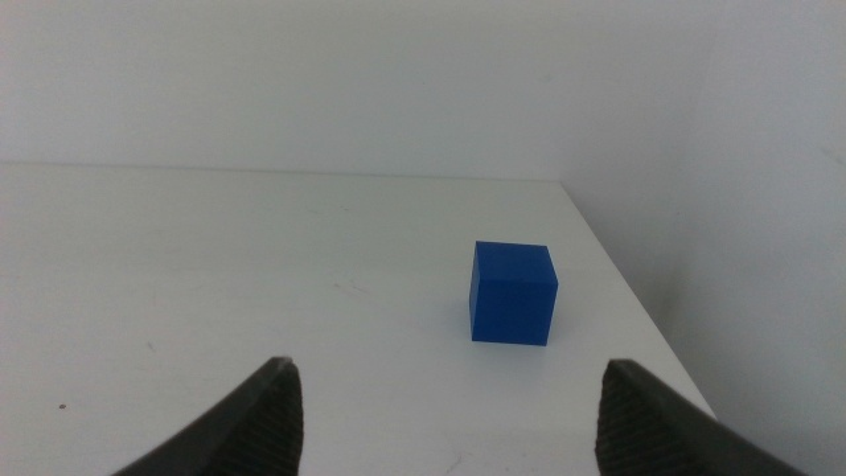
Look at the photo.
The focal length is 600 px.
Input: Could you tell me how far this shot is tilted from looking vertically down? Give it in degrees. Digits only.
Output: 63
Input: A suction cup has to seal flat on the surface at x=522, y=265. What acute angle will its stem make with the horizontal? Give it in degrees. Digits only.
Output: 89
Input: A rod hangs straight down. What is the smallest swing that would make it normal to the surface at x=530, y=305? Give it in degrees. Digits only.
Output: 86
